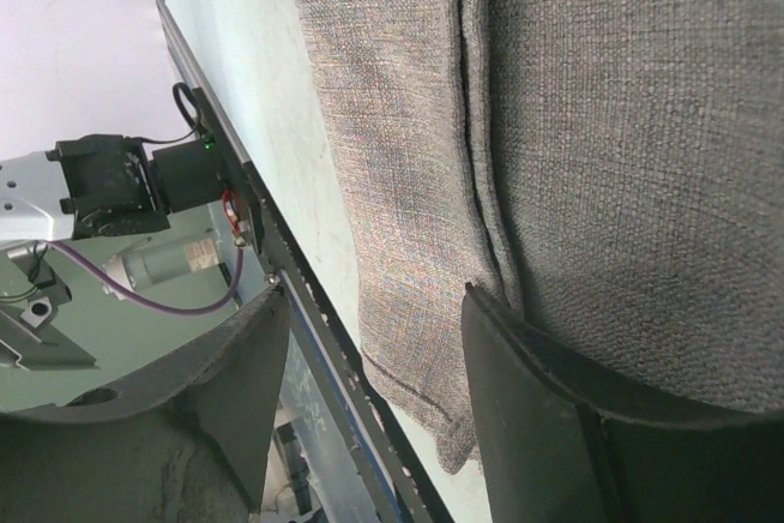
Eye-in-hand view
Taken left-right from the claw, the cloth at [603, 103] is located 39 mm right.
